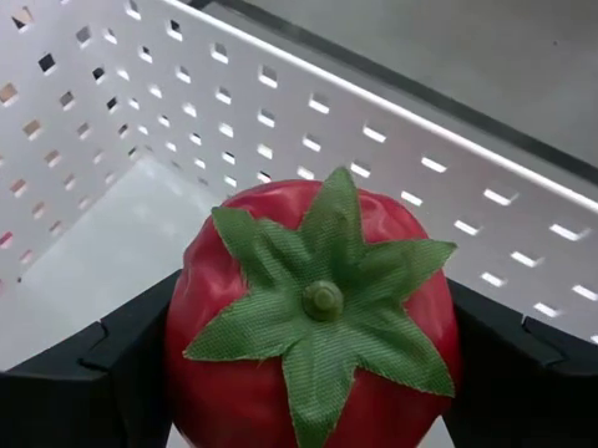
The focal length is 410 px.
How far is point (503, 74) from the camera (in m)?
1.557
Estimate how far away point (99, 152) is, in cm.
21.3
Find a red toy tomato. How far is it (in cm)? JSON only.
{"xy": [237, 408], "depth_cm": 6.6}
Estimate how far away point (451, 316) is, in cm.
7.7
